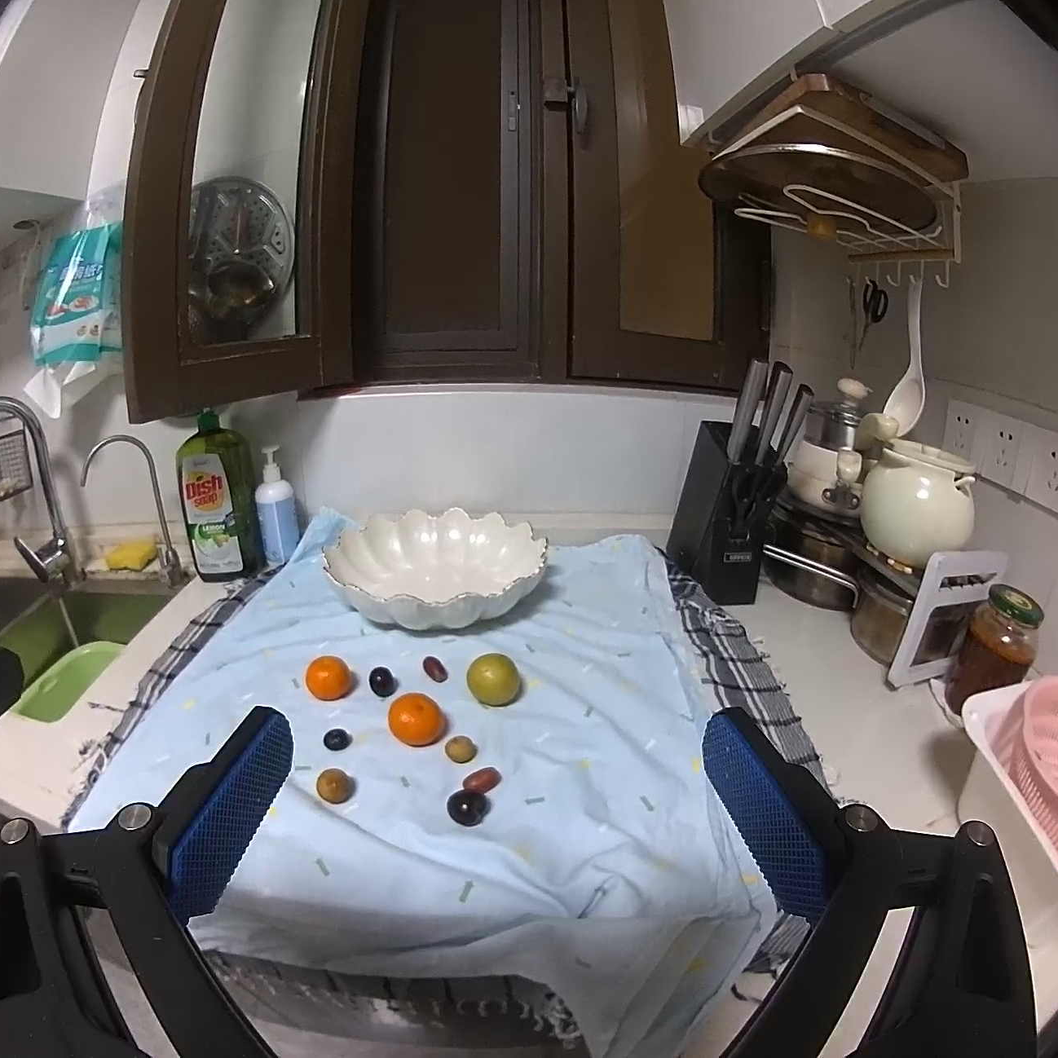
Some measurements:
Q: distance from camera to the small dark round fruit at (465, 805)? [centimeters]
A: 32.9 cm
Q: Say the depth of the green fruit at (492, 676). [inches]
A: 17.5 in
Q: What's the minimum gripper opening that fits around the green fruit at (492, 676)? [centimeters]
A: 4.6 cm
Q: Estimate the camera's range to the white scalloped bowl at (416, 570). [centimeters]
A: 70.3 cm
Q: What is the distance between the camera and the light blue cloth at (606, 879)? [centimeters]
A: 26.9 cm
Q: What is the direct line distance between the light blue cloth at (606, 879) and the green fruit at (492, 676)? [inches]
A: 8.4 in
